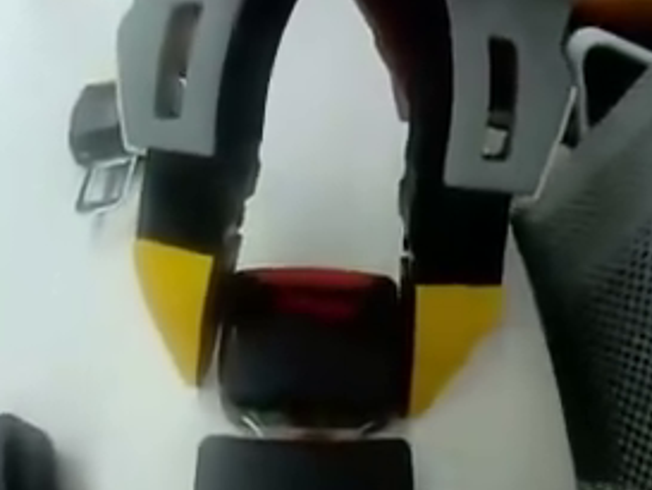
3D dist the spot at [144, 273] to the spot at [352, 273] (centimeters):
5.7
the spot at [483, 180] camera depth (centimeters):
11.0
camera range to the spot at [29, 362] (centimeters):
14.7
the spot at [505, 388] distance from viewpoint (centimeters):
15.0
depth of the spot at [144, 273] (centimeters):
12.3
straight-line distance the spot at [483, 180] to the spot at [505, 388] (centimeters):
7.5
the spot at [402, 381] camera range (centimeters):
13.1
